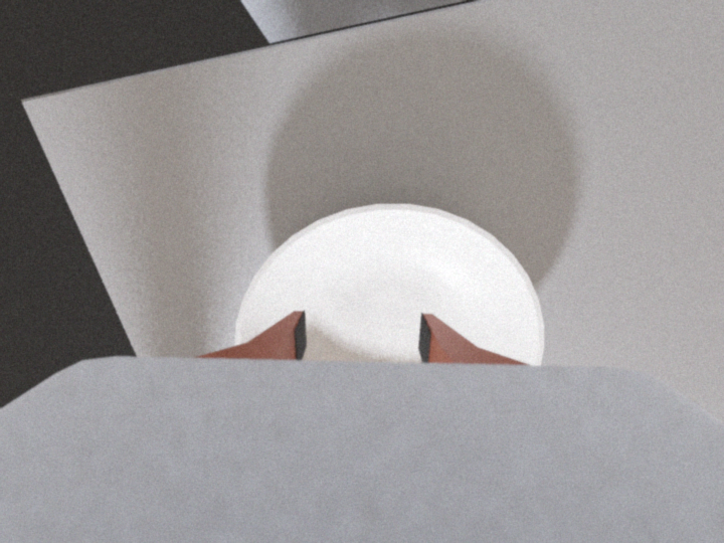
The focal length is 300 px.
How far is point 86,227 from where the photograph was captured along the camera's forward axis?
18.9 centimetres

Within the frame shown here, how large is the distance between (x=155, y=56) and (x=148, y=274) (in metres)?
1.02

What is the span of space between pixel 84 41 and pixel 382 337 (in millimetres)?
1242

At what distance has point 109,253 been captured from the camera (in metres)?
0.19

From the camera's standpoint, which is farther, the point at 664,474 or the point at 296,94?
the point at 296,94

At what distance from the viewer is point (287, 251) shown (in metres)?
0.16

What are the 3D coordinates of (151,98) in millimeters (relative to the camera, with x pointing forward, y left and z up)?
(169, 117, 96)

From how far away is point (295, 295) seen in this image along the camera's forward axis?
18.7 cm

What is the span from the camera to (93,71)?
2.890 feet

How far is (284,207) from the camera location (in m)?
0.19

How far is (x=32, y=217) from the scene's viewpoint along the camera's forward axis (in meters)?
1.00

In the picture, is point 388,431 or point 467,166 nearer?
point 388,431

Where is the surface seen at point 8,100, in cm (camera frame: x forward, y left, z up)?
(90.2, 104.8, 50.8)

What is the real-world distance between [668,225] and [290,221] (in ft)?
0.77

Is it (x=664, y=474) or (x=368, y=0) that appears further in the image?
(x=368, y=0)

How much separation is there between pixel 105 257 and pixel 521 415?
0.24m

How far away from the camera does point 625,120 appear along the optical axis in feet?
0.56

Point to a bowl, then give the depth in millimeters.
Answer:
(392, 282), 196 millimeters
